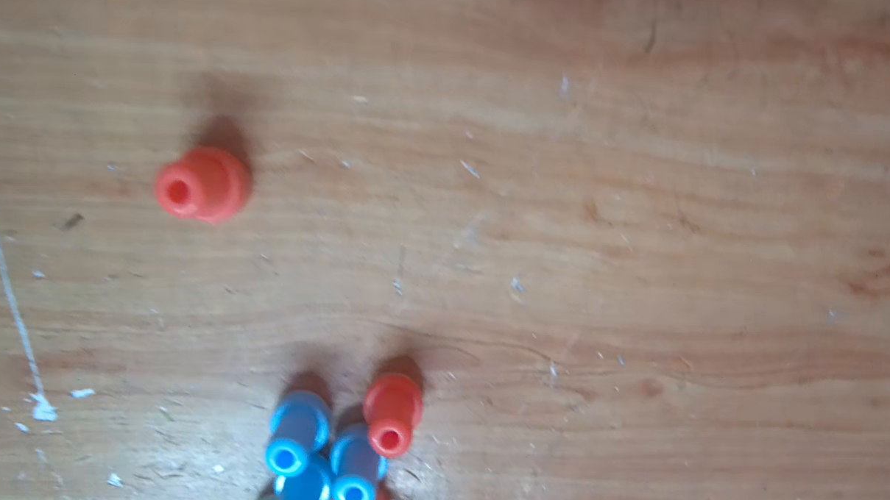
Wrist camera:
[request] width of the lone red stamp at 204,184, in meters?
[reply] Width-wise, the lone red stamp at 204,184 comes in at 0.035 meters.
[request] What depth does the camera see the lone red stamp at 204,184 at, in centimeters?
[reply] The distance between the lens and the lone red stamp at 204,184 is 16.8 centimeters.
